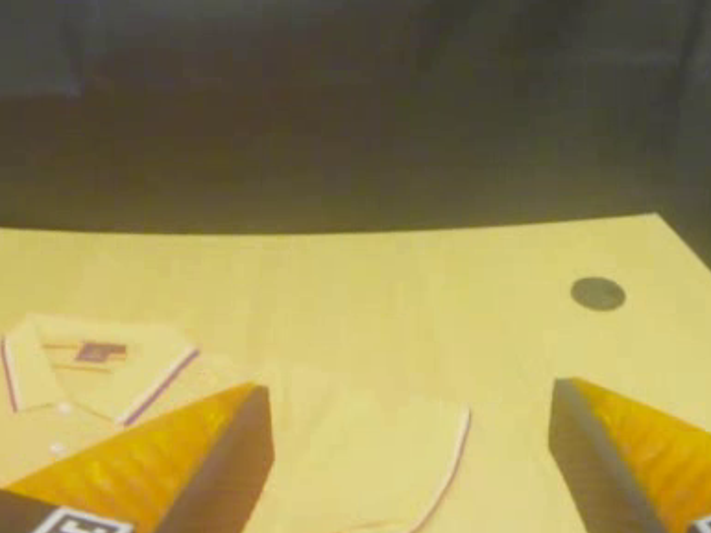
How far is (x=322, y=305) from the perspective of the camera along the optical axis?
1.754 ft

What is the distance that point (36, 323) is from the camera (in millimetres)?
487

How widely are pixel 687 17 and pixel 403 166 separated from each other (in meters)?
0.367

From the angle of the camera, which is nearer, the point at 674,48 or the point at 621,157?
the point at 674,48

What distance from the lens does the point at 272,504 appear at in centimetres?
34.6

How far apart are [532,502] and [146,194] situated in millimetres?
513

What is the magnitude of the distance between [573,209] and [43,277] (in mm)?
593

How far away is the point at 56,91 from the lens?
21.36 inches

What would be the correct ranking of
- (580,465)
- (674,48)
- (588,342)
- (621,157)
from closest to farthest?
(580,465) → (588,342) → (674,48) → (621,157)

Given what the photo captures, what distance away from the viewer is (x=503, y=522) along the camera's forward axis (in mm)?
323

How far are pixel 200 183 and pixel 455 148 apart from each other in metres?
0.276

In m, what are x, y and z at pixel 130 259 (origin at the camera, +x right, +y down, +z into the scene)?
(-0.239, 0.001, 0.600)

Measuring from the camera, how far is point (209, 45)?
518 millimetres

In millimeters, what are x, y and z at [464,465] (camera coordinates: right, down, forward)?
(67, 152, 367)

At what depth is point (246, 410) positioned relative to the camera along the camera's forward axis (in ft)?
0.489

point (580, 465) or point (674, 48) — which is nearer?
point (580, 465)

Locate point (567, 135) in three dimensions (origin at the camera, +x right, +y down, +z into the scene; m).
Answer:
(0.230, -0.155, 0.594)

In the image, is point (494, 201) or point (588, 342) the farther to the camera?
point (494, 201)

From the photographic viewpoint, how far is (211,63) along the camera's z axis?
1.739 ft

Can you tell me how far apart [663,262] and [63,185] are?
25.94 inches

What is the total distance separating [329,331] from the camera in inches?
19.82

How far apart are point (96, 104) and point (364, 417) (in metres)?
0.433

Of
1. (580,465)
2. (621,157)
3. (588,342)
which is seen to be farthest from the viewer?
(621,157)
